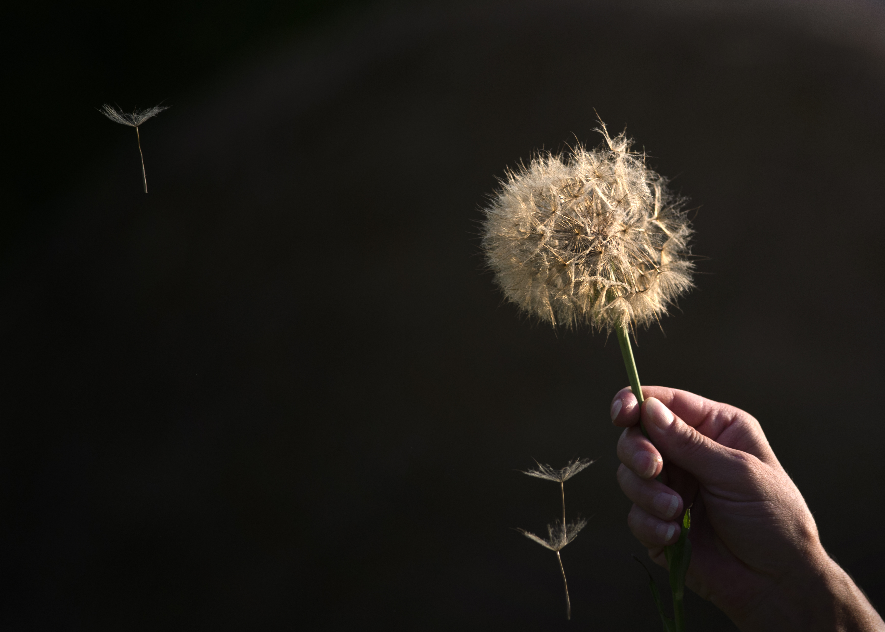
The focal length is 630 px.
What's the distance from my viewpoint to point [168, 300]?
47.2 centimeters
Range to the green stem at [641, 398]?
33.2 centimeters
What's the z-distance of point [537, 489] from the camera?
48.2 centimeters
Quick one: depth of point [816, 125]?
47.9 centimeters
